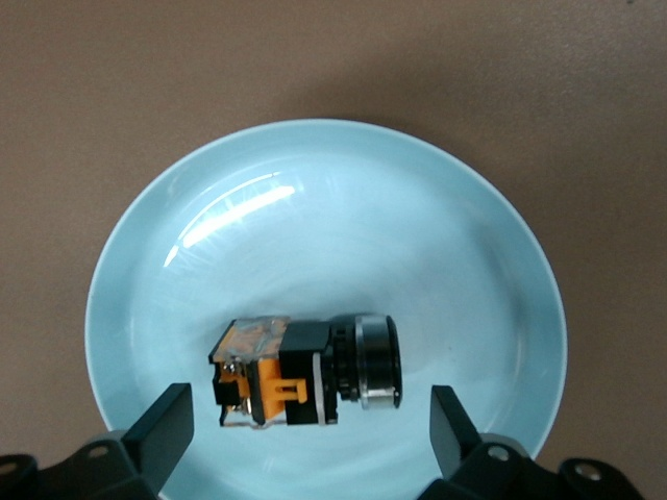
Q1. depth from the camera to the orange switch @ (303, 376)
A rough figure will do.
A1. 14 cm

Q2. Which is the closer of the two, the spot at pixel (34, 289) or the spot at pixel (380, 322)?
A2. the spot at pixel (380, 322)

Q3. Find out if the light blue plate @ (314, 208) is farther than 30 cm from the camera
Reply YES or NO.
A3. NO

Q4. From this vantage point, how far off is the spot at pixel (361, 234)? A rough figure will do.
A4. 16 cm

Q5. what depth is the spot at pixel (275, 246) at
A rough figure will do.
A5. 16 cm

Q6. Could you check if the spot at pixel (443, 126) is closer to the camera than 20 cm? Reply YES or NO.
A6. YES

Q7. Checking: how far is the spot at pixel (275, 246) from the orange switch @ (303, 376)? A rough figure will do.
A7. 5 cm

